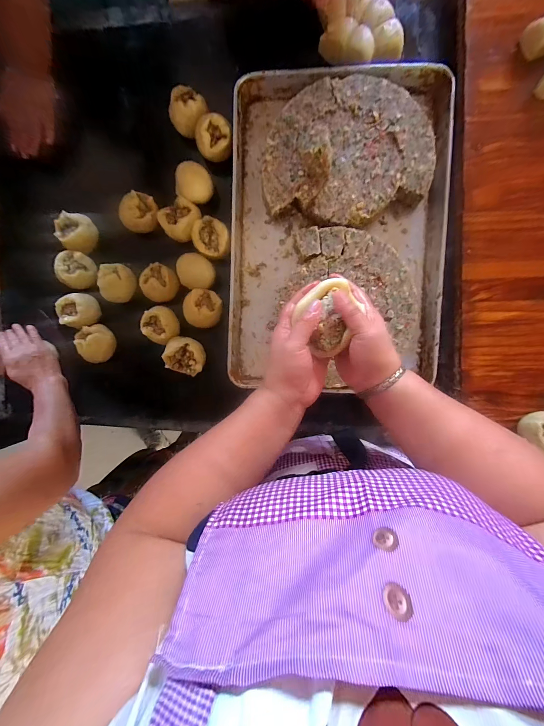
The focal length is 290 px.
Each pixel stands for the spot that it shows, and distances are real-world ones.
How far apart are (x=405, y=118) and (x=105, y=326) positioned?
0.714 metres

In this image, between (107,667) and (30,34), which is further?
(30,34)

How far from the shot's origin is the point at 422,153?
0.521m

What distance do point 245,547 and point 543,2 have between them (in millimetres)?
955

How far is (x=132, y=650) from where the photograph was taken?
0.181 metres

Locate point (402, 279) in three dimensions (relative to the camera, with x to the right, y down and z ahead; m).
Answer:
(0.241, -0.154, 0.534)

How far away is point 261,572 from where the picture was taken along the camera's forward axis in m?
0.193

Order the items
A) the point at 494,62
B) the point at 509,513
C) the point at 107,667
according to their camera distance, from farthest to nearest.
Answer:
1. the point at 494,62
2. the point at 509,513
3. the point at 107,667

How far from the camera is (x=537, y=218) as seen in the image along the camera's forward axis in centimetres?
53.3

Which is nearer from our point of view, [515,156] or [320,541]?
[320,541]

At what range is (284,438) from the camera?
13.31 inches

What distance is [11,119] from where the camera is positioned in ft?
1.977

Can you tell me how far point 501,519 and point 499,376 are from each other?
0.420 m

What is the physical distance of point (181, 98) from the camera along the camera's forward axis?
0.568 m

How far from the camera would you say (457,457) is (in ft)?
0.929

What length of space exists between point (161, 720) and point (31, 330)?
2.306 feet

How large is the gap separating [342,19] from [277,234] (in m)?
0.394

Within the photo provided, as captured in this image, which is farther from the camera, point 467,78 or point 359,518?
point 467,78

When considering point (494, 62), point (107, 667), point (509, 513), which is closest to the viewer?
point (107, 667)

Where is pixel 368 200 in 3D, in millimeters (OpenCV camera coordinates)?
(180, -303, 536)

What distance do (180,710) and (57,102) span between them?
93.7 cm

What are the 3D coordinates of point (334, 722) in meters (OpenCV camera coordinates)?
(0.030, 0.170, 0.136)

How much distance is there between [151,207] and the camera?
59.6 centimetres
